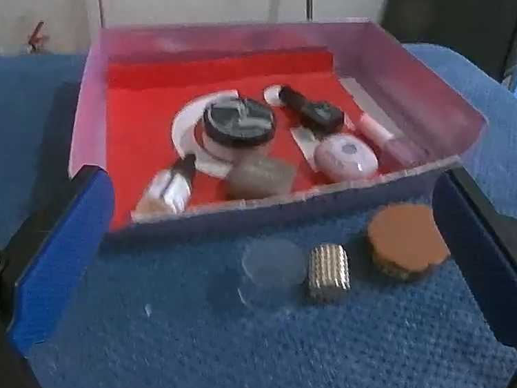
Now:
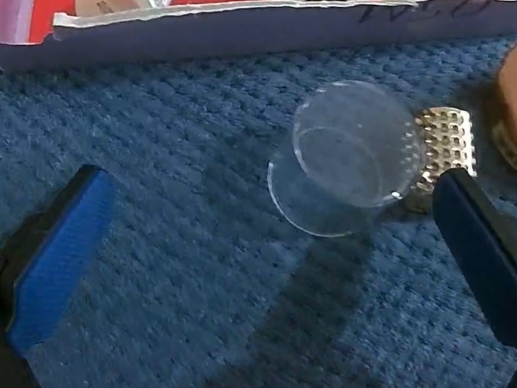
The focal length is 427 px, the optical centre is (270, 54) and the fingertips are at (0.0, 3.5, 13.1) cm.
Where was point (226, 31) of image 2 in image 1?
[211, 220]
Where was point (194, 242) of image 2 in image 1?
[202, 320]
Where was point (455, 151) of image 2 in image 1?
[333, 267]
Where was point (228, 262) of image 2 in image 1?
[219, 328]
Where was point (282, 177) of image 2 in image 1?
[246, 290]
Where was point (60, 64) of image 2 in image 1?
[131, 240]
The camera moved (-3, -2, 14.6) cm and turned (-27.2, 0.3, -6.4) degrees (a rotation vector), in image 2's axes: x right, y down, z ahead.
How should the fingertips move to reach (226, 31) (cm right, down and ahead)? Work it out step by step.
Same point in image 1: (211, 220)
Lens distortion: too large to triangulate
Depth ≈ 13.0 cm
Right of the camera = (x - centre x) * depth / focal length = (226 - 270) * 13.0 / 427 = -1.3 cm
Down from the camera = (y - centre y) * depth / focal length = (31 - 54) * 13.0 / 427 = -0.7 cm
Offset = (right, down, depth) - fingertips = (-1.3, -0.7, 13.0) - (0.0, 3.5, 13.1) = (-1.3, -4.2, -0.1) cm
If I closed now, would that point be between the fingertips? no
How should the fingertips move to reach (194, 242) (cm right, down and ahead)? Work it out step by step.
Same point in image 1: (202, 320)
Lens distortion: too large to triangulate
Depth ≈ 11.6 cm
Right of the camera ≈ -2.2 cm
Down from the camera ≈ 5.5 cm
Offset = (right, down, depth) - fingertips = (-2.2, 5.5, 11.6) - (0.0, 3.5, 13.1) = (-2.2, 2.0, -1.5) cm
If I closed now, would that point be between the fingertips? maybe
